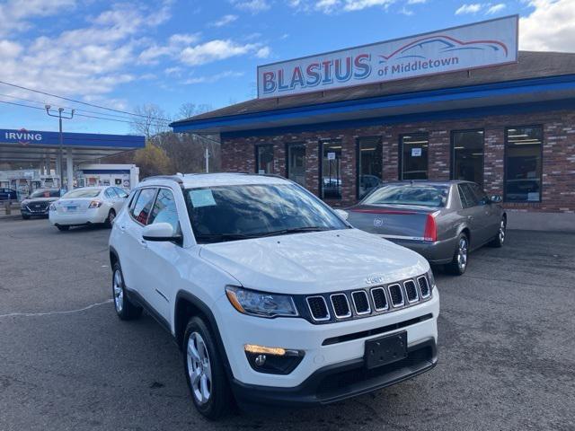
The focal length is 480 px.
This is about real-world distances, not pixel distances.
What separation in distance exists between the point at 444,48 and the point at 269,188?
12.0 m

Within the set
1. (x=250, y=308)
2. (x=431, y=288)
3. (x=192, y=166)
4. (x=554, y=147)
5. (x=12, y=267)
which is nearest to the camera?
(x=250, y=308)

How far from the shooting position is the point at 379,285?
3.09 meters

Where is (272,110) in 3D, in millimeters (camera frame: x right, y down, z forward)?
(-503, -3552, 16188)

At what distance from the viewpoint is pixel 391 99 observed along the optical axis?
44.6 feet

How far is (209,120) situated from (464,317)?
1411cm

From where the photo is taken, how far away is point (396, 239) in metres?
7.16

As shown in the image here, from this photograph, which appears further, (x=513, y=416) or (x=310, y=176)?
(x=310, y=176)

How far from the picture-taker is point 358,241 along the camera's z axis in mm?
3852

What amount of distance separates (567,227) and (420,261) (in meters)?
11.4

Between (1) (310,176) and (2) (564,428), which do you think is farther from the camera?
(1) (310,176)

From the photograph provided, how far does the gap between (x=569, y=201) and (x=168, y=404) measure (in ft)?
42.7

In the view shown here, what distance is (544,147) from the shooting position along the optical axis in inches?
524

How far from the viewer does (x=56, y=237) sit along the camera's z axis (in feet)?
46.4

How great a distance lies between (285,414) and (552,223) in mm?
12221

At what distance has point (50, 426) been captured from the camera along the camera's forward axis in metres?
3.36

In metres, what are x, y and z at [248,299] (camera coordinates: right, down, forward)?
(-0.24, 0.52, 2.96)

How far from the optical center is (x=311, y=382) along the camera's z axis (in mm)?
2803

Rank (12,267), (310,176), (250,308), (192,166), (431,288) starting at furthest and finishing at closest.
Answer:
(192,166) → (310,176) → (12,267) → (431,288) → (250,308)

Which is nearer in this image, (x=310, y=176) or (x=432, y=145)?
(x=432, y=145)

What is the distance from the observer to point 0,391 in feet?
12.9

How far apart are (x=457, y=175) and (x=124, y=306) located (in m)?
12.1

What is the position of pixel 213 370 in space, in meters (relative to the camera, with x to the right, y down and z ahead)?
(-0.49, 1.02, 3.13)
